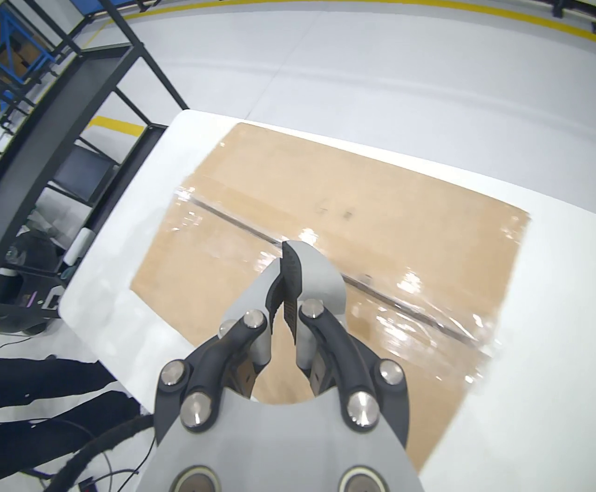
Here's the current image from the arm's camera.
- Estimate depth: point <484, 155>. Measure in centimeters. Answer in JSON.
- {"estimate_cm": 95.8}
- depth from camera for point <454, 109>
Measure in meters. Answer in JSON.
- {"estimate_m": 1.069}
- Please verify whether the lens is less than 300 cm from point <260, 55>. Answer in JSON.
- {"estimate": true}
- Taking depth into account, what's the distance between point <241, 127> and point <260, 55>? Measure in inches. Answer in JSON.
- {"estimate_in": 72.5}
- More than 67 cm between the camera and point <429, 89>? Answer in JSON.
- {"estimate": true}
